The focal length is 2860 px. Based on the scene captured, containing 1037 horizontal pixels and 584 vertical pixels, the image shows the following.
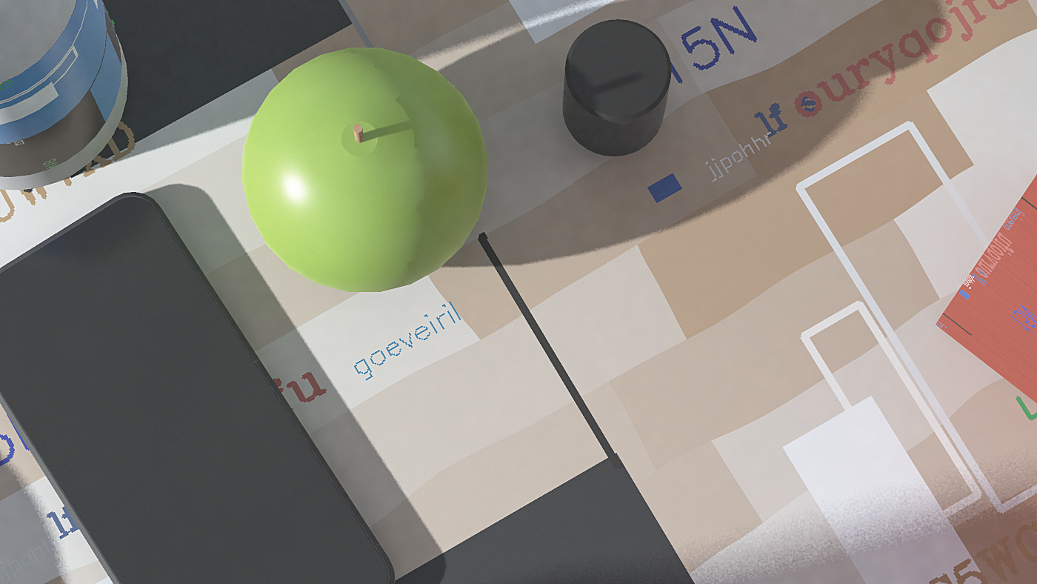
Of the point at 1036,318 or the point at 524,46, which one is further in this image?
the point at 524,46

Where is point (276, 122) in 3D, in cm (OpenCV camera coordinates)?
(-6.8, -4.8, 81.0)

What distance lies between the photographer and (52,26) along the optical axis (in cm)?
76.1

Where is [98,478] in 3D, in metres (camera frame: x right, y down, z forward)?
(-0.123, 0.054, 0.836)

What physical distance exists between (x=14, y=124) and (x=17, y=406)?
0.089m

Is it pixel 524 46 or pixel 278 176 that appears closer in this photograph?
pixel 278 176

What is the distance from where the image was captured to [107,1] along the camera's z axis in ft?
2.882

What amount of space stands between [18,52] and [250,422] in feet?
0.468

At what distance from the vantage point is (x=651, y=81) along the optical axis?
83.2cm

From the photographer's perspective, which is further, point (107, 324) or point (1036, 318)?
point (107, 324)

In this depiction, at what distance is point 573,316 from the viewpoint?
33.72 inches

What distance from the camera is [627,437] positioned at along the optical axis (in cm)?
84.8

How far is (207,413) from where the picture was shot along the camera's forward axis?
2.759 feet

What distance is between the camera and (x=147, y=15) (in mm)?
877

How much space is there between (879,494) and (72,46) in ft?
0.881

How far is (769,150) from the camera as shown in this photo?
2.850 feet

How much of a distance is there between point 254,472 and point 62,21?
150 mm
